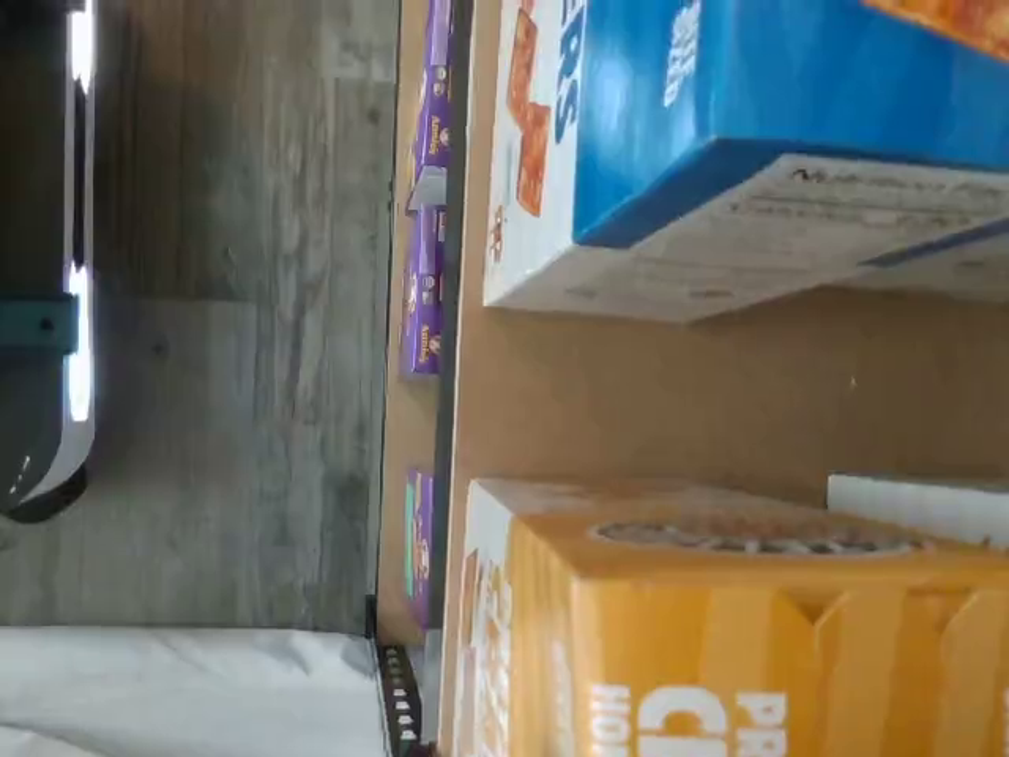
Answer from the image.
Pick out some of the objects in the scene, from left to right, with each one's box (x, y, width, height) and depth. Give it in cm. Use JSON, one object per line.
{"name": "purple box", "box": [400, 207, 46, 170], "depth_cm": 77.9}
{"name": "purple box", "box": [405, 470, 29, 158], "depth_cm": 85.2}
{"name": "purple box", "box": [407, 0, 45, 213], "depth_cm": 78.2}
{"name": "blue cracker box", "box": [484, 0, 525, 322], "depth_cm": 14.1}
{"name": "white box", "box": [828, 475, 181, 72], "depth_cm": 26.9}

